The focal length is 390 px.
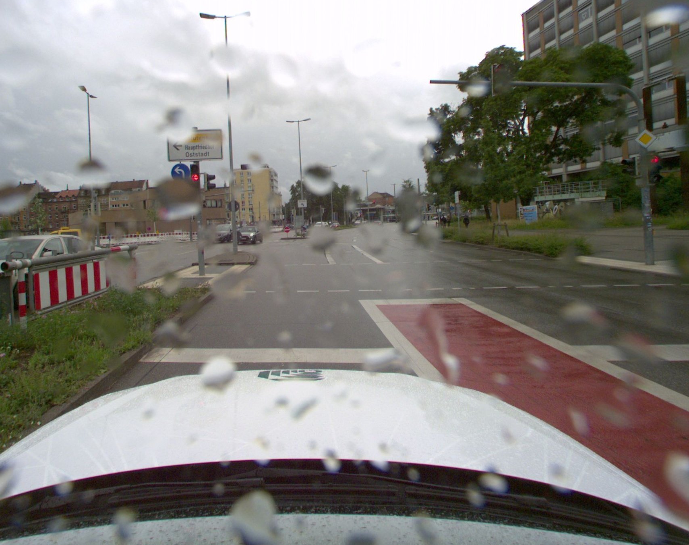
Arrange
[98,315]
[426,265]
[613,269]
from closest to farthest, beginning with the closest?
[98,315]
[613,269]
[426,265]

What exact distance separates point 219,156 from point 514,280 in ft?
29.0

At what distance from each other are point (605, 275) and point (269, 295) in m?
8.71

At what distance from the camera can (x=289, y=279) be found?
1103 cm

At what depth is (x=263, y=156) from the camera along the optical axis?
11774 mm

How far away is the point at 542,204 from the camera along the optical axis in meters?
37.6

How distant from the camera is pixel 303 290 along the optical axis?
9.12 m

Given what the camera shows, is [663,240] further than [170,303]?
Yes

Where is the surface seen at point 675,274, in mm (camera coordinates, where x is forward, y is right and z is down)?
(11136, 8025, -60)

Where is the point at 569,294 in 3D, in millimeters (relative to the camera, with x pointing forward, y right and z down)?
(8505, 4270, 357)

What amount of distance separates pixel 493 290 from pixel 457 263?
5.63m

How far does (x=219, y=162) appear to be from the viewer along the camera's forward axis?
11780 mm

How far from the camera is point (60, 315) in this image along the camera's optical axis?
4.97 metres

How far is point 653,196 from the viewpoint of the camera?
34864mm

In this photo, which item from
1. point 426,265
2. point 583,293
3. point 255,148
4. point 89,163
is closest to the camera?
point 583,293

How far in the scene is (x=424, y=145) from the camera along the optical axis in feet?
175

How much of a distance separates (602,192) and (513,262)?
2479 cm

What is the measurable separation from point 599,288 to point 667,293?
3.31ft

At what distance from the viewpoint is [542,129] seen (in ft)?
134

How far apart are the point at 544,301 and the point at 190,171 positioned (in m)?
9.65

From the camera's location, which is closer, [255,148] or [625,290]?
[625,290]

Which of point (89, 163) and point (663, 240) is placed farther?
point (89, 163)

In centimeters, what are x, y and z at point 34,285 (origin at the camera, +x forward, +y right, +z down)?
(477, -419, 21)
